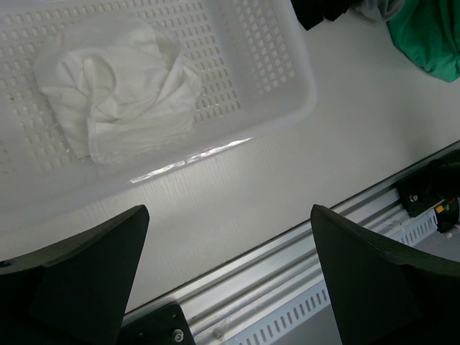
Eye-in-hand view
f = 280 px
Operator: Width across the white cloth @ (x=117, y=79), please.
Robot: 5.8 inches
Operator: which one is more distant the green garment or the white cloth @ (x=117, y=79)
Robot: the green garment
